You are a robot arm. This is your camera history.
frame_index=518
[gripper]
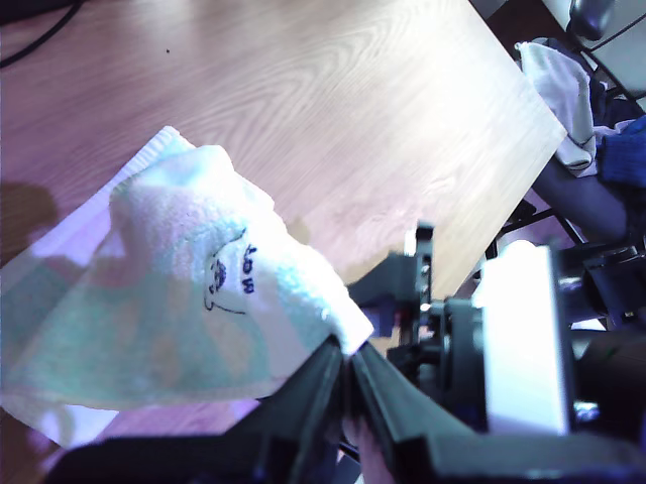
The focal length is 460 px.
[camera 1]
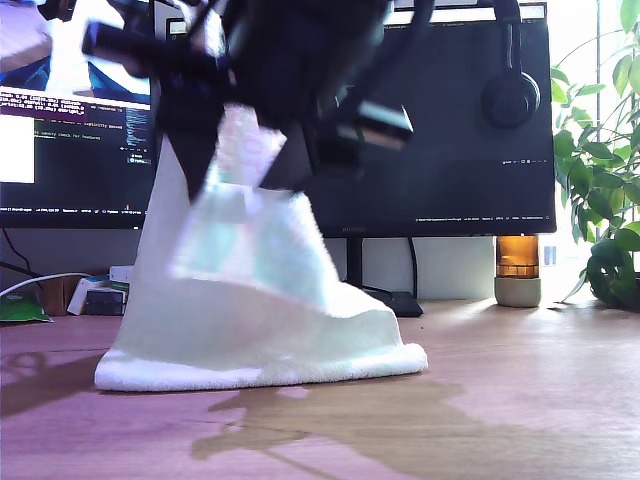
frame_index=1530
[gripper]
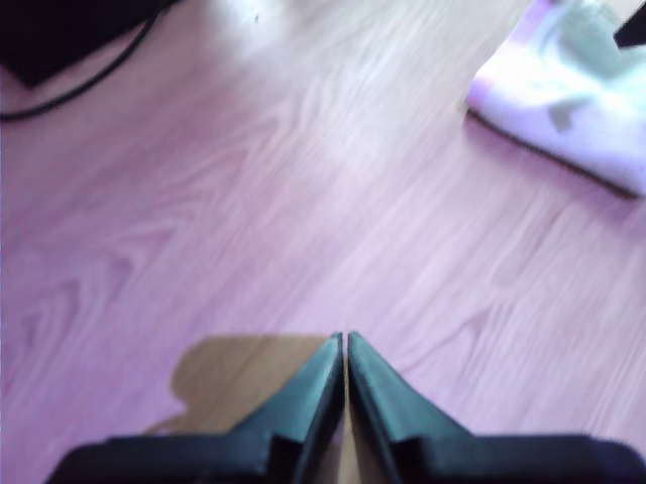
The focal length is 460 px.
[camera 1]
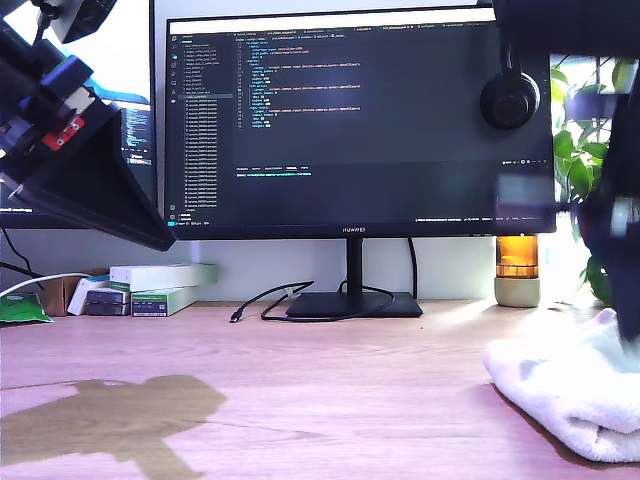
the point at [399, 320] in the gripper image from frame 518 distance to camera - 10 inches
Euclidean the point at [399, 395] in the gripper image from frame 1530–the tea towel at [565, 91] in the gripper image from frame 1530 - 11 inches
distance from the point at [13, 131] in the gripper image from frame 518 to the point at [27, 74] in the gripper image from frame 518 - 2 inches
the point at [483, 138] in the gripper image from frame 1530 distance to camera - 12 inches
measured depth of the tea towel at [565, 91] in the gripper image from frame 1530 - 11 inches
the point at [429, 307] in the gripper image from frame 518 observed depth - 9 inches
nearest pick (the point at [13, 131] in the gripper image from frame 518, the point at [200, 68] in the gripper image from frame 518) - the point at [13, 131] in the gripper image from frame 518
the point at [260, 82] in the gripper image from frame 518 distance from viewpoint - 18 inches
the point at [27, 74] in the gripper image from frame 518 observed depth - 14 inches
